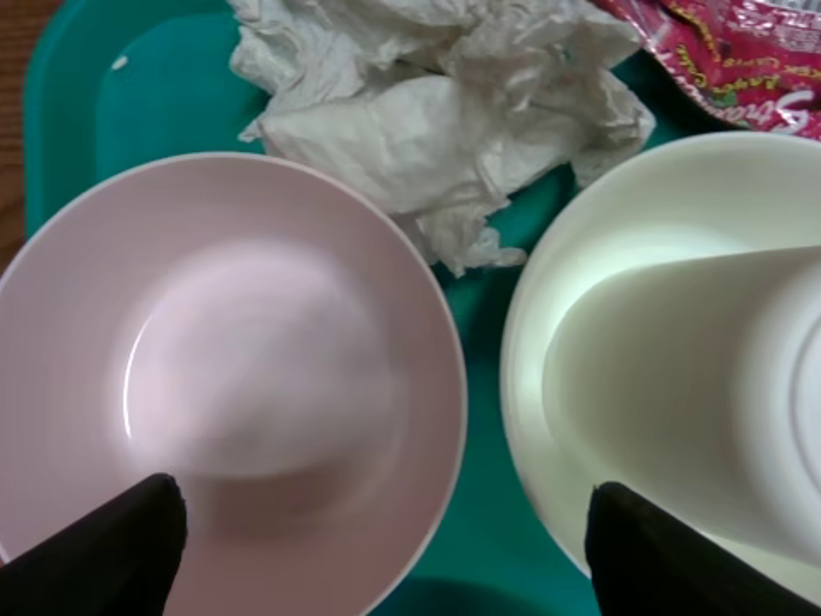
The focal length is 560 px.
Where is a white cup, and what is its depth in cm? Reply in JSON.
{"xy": [738, 379], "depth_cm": 9.0}
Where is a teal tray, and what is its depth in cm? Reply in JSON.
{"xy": [144, 112], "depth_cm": 18.6}
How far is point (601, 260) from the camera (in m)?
0.15
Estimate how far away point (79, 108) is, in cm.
18.2
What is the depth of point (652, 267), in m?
0.15
